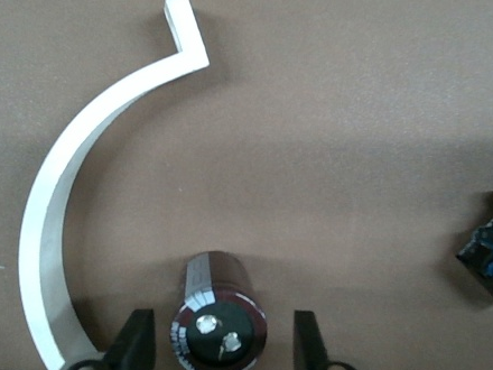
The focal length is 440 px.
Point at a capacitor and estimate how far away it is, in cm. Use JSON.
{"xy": [217, 335], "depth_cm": 13.4}
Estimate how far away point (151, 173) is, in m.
0.172
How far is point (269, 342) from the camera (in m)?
0.185
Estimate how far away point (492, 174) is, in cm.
18.9
